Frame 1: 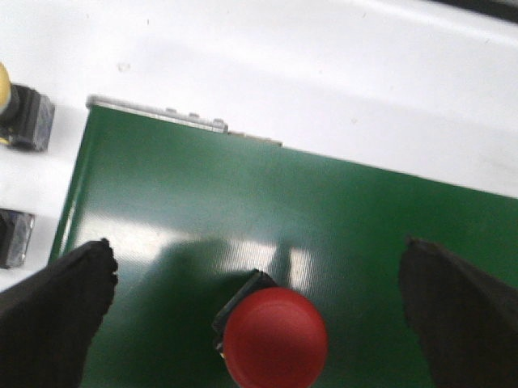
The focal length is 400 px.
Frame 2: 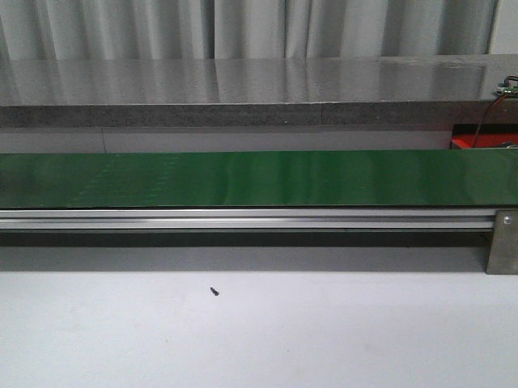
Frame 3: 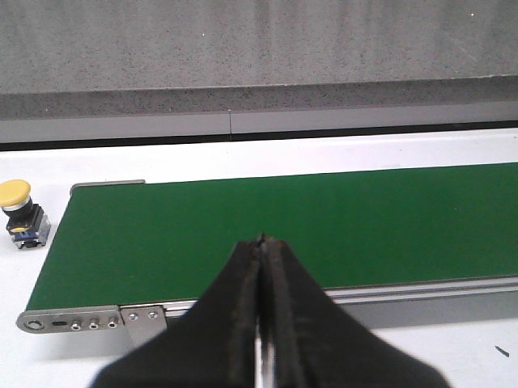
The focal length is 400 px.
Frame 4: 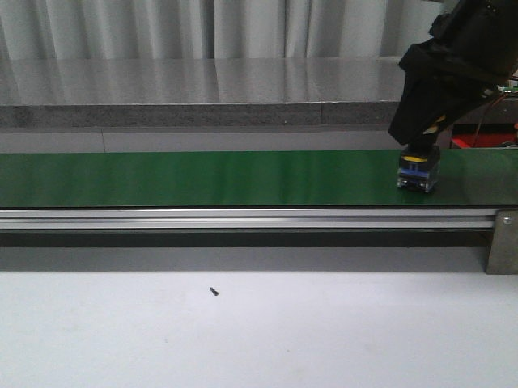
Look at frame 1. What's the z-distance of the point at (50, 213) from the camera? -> 27.1 cm
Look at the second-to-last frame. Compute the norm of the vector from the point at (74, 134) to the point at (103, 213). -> 24.6 cm
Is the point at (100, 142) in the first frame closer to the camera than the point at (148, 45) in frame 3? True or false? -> true
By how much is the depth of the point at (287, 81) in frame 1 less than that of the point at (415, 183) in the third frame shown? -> 12.6 cm
